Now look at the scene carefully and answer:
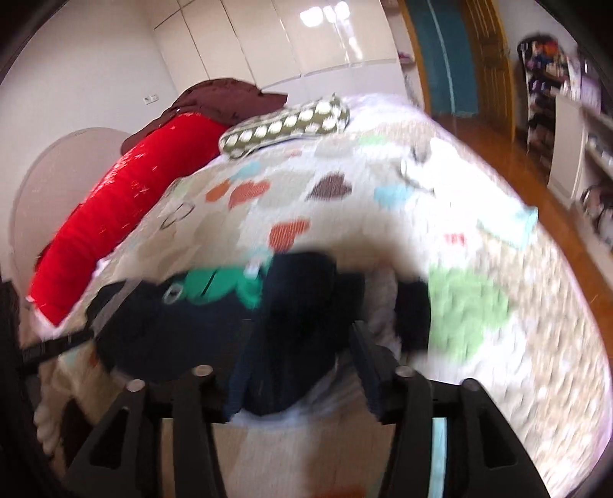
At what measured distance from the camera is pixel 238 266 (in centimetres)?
26.1

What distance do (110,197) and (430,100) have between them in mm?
3146

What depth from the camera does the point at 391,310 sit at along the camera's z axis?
0.174 m

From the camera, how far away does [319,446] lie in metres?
0.117

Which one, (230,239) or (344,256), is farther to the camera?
(230,239)

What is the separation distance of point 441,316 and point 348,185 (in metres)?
0.234

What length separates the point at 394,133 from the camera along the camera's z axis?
0.451m

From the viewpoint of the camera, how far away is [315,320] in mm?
163

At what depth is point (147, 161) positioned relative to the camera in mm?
559

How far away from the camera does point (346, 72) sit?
1435 millimetres

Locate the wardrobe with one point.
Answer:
(306, 34)

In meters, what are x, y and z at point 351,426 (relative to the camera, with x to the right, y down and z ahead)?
(0.032, 0.105, 0.123)

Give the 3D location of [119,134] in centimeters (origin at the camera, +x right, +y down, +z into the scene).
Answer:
(-139.1, -98.0, 116.9)

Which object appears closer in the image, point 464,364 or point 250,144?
point 464,364

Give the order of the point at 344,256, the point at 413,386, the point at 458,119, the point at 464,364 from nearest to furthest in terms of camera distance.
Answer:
the point at 413,386
the point at 464,364
the point at 344,256
the point at 458,119

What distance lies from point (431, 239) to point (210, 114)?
920 millimetres

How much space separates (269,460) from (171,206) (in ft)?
1.833

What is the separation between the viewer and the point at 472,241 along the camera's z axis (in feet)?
0.628
